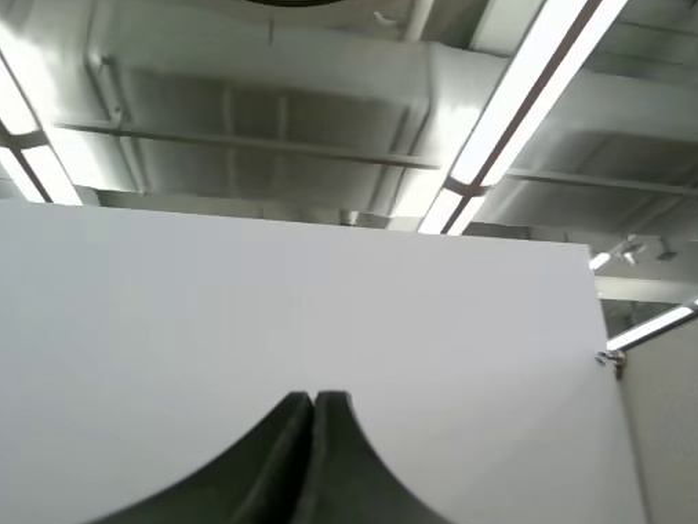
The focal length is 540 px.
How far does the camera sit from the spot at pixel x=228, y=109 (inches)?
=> 82.0 inches
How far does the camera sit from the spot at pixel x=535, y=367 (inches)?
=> 24.3 inches
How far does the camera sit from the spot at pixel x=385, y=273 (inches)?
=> 25.1 inches
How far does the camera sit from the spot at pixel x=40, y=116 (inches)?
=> 84.3 inches
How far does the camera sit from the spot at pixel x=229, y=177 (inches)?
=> 97.4 inches
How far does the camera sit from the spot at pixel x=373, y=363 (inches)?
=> 23.3 inches
